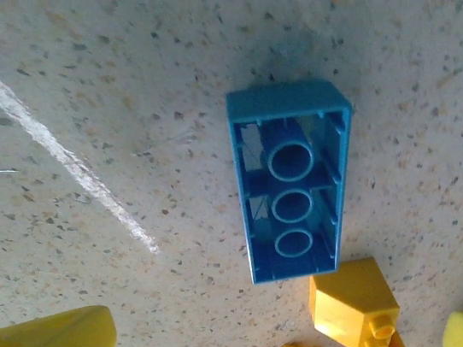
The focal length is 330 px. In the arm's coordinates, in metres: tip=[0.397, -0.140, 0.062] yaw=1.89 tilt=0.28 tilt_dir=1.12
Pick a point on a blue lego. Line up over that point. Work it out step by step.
Blue lego: pixel (290, 179)
Going straight down, the gripper lands at: (260, 249)
Offset right in the picture ≈ 0.010 m
Offset up in the picture ≈ 0.030 m
Picture right, in the arm's axes = (cos(yaw), sin(yaw)) = (cos(1.89), sin(1.89)) = (-0.314, 0.949)
Picture up, in the arm's axes = (-sin(yaw), cos(yaw)) = (-0.949, -0.314)
Move = offset right · picture right + offset up · picture up = 0.010 · (-0.314, 0.949) + 0.030 · (-0.949, -0.314) = (-0.032, 0.000) m
New position = tip + move = (0.397, -0.140) + (-0.032, 0.000) = (0.365, -0.140) m
Distance to move = √((-0.032)² + 0.000²) = 0.032 m
Lined up to begin with (within 0.02 m)? 0.032 ≥ 0.02, so no
